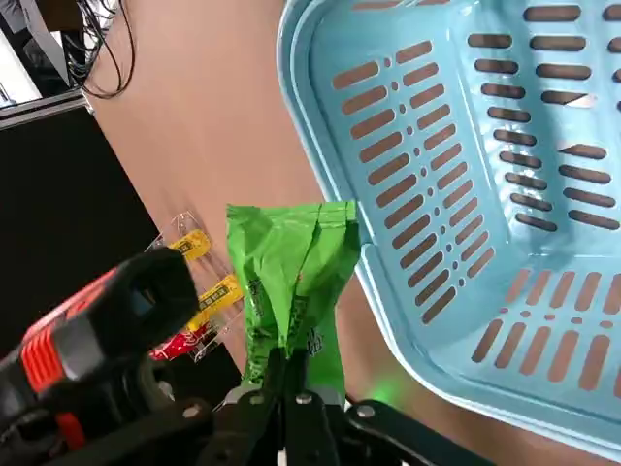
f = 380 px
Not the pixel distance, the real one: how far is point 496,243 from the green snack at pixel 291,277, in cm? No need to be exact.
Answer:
31 centimeters
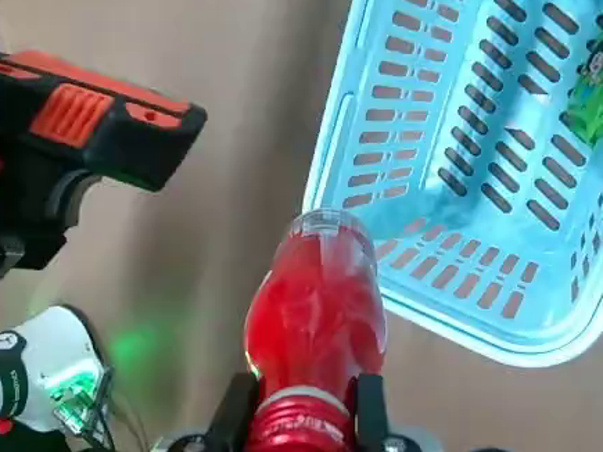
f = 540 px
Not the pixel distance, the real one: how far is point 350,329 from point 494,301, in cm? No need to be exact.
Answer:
29 centimeters
